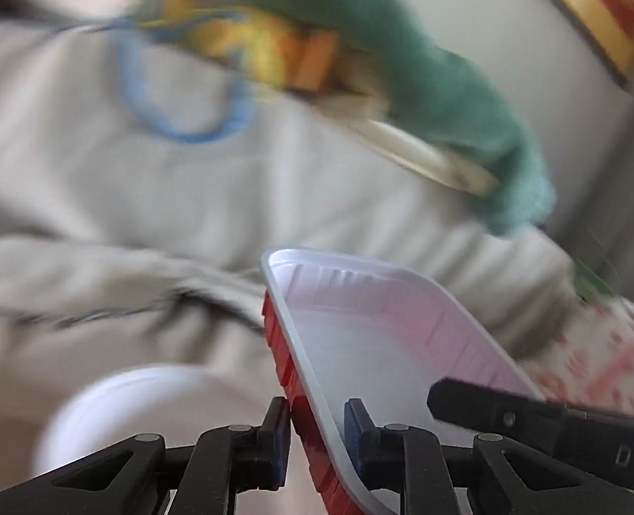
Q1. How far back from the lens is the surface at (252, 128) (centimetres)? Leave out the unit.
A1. 50.5

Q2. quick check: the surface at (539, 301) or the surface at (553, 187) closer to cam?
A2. surface at (539, 301)

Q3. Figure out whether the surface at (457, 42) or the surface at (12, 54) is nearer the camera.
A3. surface at (12, 54)

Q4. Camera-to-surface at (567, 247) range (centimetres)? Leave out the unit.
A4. 115.3

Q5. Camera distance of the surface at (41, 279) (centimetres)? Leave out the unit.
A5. 40.6

